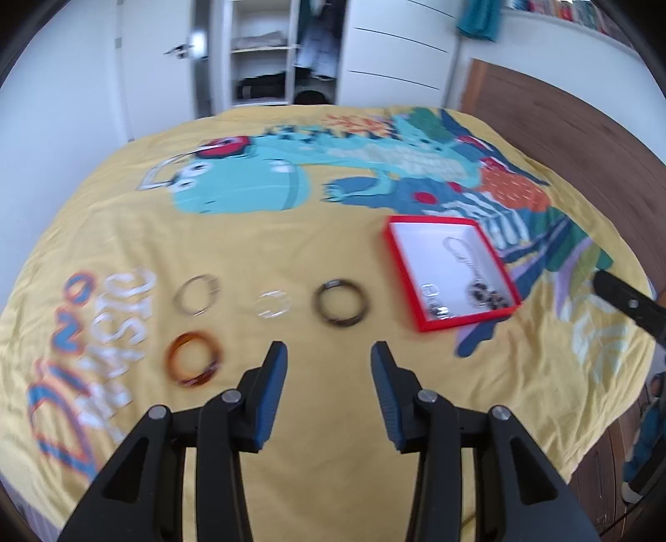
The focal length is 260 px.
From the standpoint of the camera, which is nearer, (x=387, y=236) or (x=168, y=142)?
(x=387, y=236)

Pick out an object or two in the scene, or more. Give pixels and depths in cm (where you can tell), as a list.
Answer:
- red box [400, 263]: 38.4 cm
- clear ring [273, 303]
- wooden headboard [583, 138]
- dark bangle [341, 302]
- amber bangle [194, 363]
- silver chain [460, 257]

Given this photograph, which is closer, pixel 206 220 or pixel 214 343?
pixel 214 343

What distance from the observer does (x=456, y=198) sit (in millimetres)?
572

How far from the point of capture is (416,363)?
307mm

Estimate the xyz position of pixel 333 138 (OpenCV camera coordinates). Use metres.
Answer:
(0.011, -0.464, 0.743)

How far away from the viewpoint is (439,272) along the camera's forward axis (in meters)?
0.41

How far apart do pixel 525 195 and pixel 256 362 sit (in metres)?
0.78

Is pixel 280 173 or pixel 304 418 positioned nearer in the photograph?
pixel 304 418

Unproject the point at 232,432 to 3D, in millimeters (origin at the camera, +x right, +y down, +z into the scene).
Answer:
(-29, 45, 62)

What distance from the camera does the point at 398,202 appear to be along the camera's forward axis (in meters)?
0.53

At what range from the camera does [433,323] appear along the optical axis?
12.58 inches

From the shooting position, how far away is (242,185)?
52.7 centimetres

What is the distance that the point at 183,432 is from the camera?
0.06 m

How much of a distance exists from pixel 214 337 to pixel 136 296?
165 mm

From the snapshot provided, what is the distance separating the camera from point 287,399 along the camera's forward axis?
26.8cm

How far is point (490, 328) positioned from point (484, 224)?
29.7 centimetres

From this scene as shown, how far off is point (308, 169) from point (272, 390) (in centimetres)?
59.3
